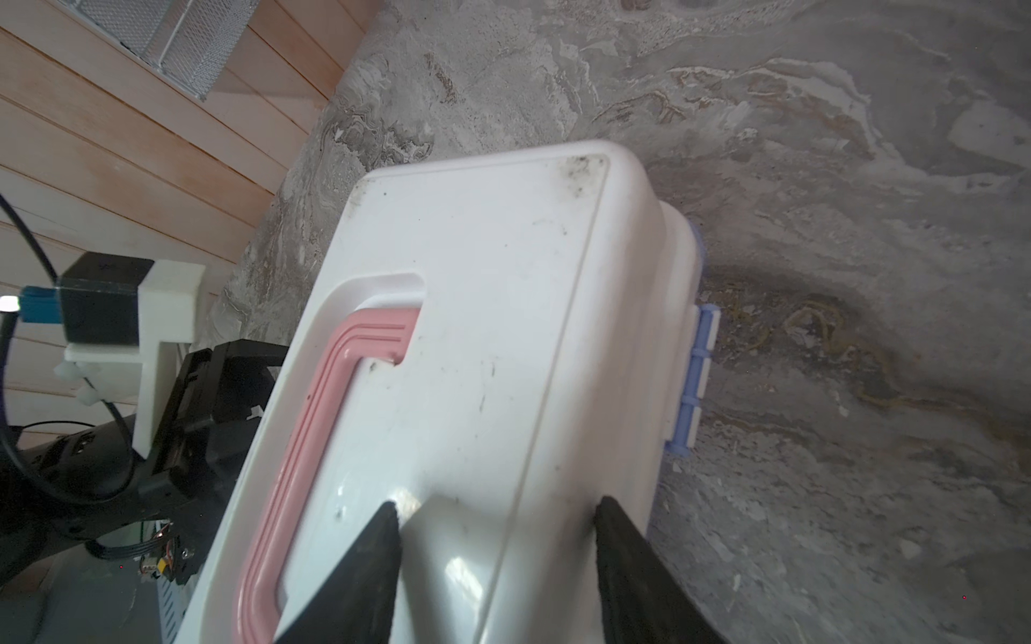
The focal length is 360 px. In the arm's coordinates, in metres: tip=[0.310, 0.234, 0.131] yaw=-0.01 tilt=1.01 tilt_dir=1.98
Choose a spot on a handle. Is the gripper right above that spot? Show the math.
Handle: at (374, 334)
Where the gripper would land: (486, 520)
Error right in the picture ≈ -0.047 m
Error up in the picture ≈ 0.058 m
Picture right, in the arm's axes = (cos(yaw), sin(yaw)) = (cos(-0.01), sin(-0.01)) = (1.000, -0.010)
Picture up, in the arm's axes = (-sin(yaw), cos(yaw)) = (0.010, 1.000)
Move = error right × picture right + error up × picture up = -0.047 × (1.000, -0.010) + 0.058 × (0.010, 1.000) = (-0.046, 0.058) m
Goal = tip + move = (0.310, 0.234) + (-0.046, 0.058) = (0.264, 0.292) m
Length of the move = √((-0.046)² + 0.058²) = 0.074 m
Lined up (within 0.02 m)? 0.074 ≥ 0.02, so no
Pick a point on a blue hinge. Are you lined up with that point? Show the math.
Blue hinge: at (699, 356)
Where the gripper would land: (486, 520)
Error right in the picture ≈ 0.057 m
Error up in the picture ≈ 0.046 m
Picture right, in the arm's axes = (cos(yaw), sin(yaw)) = (cos(-0.01), sin(-0.01)) = (1.000, -0.010)
Picture up, in the arm's axes = (-sin(yaw), cos(yaw)) = (0.010, 1.000)
Move = error right × picture right + error up × picture up = 0.057 × (1.000, -0.010) + 0.046 × (0.010, 1.000) = (0.057, 0.045) m
Goal = tip + move = (0.310, 0.234) + (0.057, 0.045) = (0.367, 0.279) m
Length of the move = √(0.057² + 0.045²) = 0.073 m
Lined up (within 0.02 m)? 0.073 ≥ 0.02, so no
